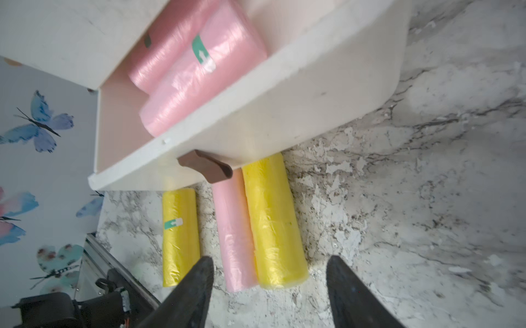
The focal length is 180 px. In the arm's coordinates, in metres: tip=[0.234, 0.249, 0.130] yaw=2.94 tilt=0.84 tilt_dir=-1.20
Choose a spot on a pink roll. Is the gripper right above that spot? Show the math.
Pink roll: pixel (235, 236)
Going straight down, the gripper lands at: (325, 236)
Gap right in the picture ≈ -0.090 m
Gap up in the picture ≈ -0.002 m
Picture right, in the arm's axes = (cos(yaw), sin(yaw)) = (cos(2.94), sin(2.94)) = (-0.980, 0.200)
Picture up, in the arm's axes = (-sin(yaw), cos(yaw)) = (-0.200, -0.980)
Move = gap right * picture right + gap up * picture up = -0.090 * (-0.980, 0.200) + (-0.002) * (-0.200, -0.980) = (0.089, -0.016) m
New position = tip + move = (0.234, 0.249) + (0.089, -0.016) = (0.323, 0.233) m
Distance to move = sqrt(0.089^2 + (-0.016)^2) = 0.090 m
Lined up (within 0.02 m)? 0.090 >= 0.02, so no
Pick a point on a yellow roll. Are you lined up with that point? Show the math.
Yellow roll: pixel (180, 236)
Going straight down, the gripper lands at: (325, 236)
Gap right in the picture ≈ -0.201 m
Gap up in the picture ≈ -0.011 m
Picture right, in the arm's axes = (cos(yaw), sin(yaw)) = (cos(2.94), sin(2.94)) = (-0.980, 0.200)
Picture up, in the arm's axes = (-sin(yaw), cos(yaw)) = (-0.200, -0.980)
Move = gap right * picture right + gap up * picture up = -0.201 * (-0.980, 0.200) + (-0.011) * (-0.200, -0.980) = (0.199, -0.029) m
New position = tip + move = (0.234, 0.249) + (0.199, -0.029) = (0.433, 0.220) m
Distance to move = sqrt(0.199^2 + (-0.029)^2) = 0.201 m
Lined up (within 0.02 m)? 0.201 >= 0.02, so no
